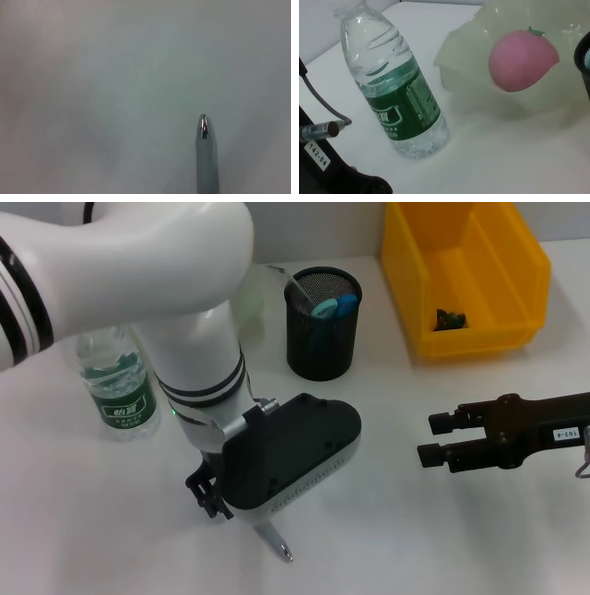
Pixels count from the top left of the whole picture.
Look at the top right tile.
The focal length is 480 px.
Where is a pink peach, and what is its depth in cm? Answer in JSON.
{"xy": [522, 57], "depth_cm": 44.3}
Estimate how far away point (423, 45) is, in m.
0.72
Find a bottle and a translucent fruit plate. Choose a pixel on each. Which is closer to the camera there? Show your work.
Bottle: pixel (395, 89), depth ≈ 43.3 cm
Translucent fruit plate: pixel (467, 49), depth ≈ 53.4 cm
Compare the depths: 43.3 < 53.4
Answer: bottle
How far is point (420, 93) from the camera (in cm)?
44.4
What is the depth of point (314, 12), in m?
0.87
